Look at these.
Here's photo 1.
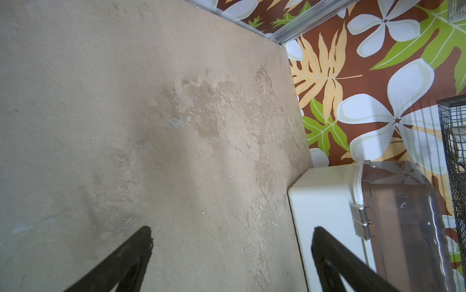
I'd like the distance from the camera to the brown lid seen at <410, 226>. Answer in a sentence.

The camera is 24.6 centimetres from the brown lid seen at <410, 226>.

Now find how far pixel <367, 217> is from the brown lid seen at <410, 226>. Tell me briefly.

roughly 5.3 centimetres

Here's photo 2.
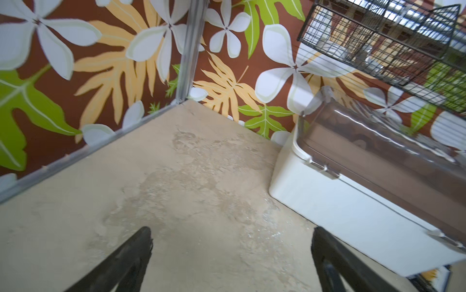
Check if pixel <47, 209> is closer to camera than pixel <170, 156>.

yes

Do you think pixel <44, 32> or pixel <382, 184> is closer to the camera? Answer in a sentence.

Pixel <44, 32> is the nearer one.

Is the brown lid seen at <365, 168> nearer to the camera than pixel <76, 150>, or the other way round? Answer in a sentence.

The brown lid seen at <365, 168> is closer to the camera.

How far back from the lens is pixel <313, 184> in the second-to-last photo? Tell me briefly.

Looks like 33.9 centimetres.

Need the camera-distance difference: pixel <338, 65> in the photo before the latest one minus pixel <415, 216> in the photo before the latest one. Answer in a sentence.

Pixel <338, 65> in the photo before the latest one is farther by 23.3 centimetres.

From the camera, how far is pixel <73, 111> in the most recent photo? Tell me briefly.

29.5 centimetres from the camera.

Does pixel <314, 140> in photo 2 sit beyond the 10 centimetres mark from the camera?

yes

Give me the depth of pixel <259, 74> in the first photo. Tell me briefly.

35.7 centimetres from the camera.

